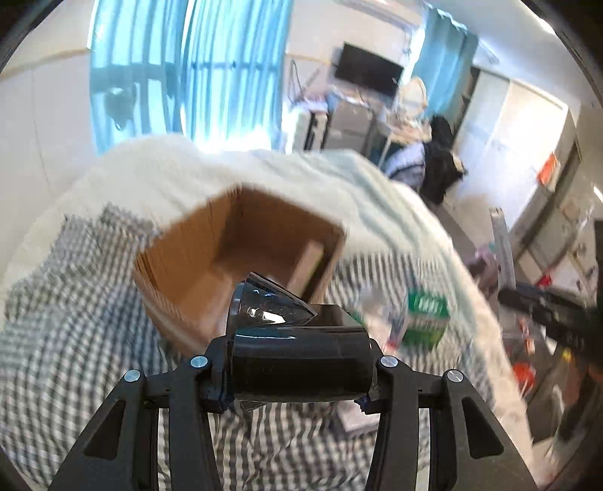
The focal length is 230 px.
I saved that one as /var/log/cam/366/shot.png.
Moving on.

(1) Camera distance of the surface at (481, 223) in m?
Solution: around 2.03 meters
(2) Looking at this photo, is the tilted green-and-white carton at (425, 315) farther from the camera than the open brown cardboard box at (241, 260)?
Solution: no
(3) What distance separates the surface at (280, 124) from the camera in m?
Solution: around 2.30 meters
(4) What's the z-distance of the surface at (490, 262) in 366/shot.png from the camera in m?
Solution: around 1.22 meters
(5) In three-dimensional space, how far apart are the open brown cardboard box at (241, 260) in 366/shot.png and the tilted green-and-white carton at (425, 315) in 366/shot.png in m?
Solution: around 0.38 meters
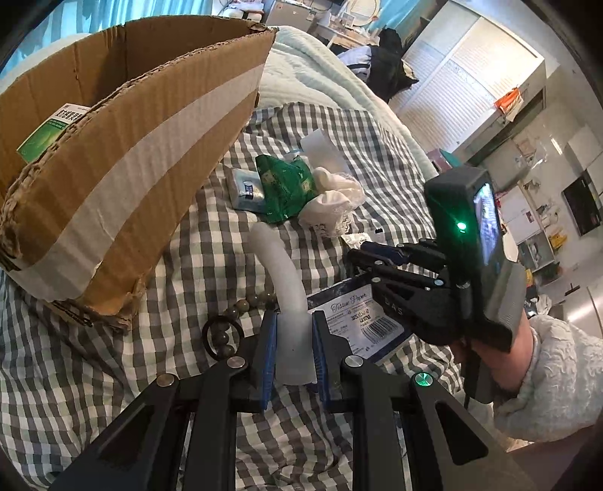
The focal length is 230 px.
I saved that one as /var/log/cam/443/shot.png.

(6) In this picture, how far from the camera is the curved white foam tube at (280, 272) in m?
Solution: around 0.13 meters
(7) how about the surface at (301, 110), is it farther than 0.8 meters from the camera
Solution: no
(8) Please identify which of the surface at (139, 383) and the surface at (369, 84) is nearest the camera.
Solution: the surface at (139, 383)
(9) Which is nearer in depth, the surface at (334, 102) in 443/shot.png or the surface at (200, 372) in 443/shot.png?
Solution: the surface at (200, 372) in 443/shot.png
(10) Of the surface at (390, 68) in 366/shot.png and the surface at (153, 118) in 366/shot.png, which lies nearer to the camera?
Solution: the surface at (153, 118) in 366/shot.png
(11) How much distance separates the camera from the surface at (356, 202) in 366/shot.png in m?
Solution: around 0.71 meters
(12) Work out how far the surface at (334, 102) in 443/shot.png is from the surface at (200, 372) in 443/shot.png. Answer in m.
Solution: around 0.48 meters
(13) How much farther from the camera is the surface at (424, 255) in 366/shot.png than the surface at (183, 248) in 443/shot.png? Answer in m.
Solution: 0.43 meters
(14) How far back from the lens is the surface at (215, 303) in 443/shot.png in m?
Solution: around 0.19 meters
